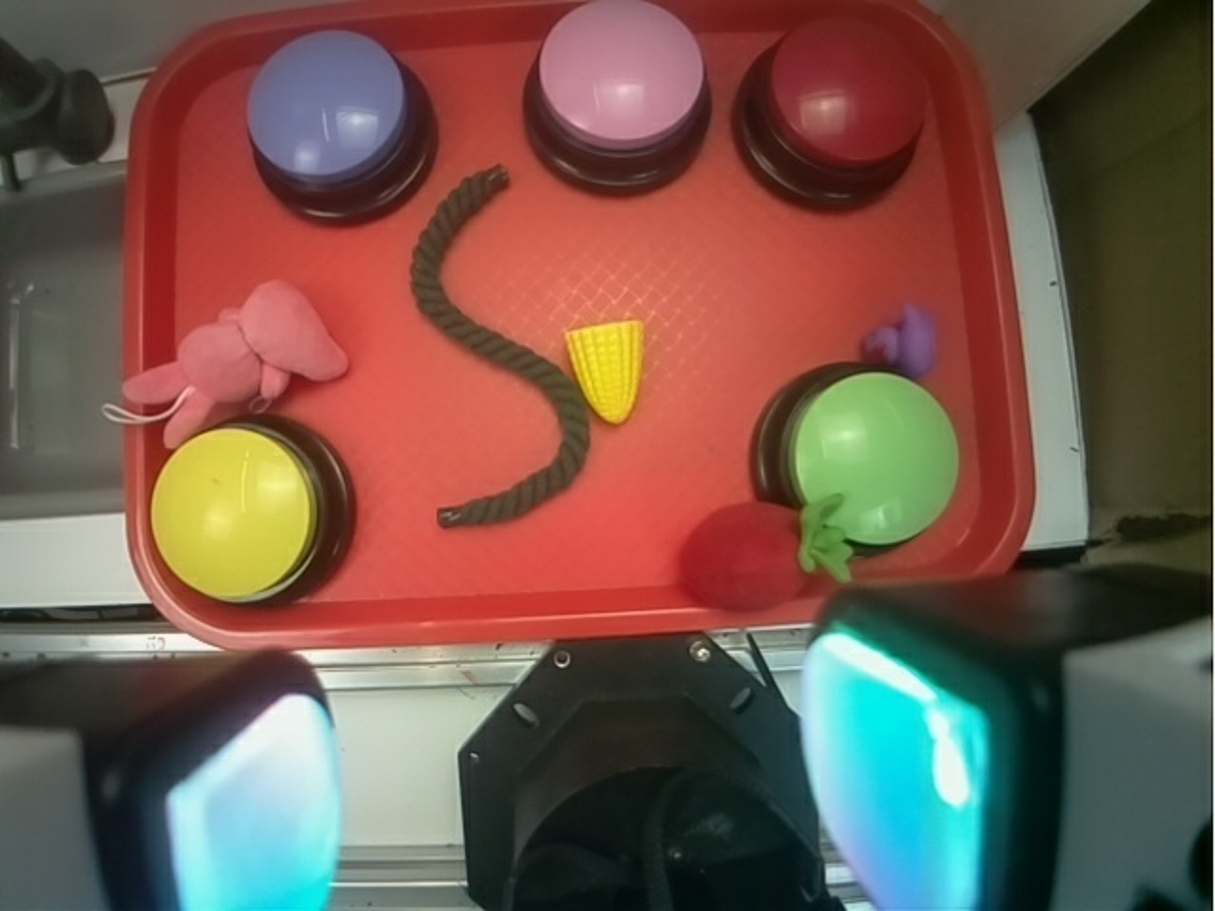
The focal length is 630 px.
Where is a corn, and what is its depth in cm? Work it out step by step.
Pixel: (604, 352)
Edges: (604, 325), (604, 420)
Span in pixels = 420 − 325 = 95 px
True span ≈ 4.0 cm
Distance = focal length × true span ÷ span in pixels = 630 × 4.0 ÷ 95 = 26.5 cm
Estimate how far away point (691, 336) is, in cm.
28.8
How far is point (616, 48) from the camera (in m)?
0.258
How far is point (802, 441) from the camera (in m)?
0.255
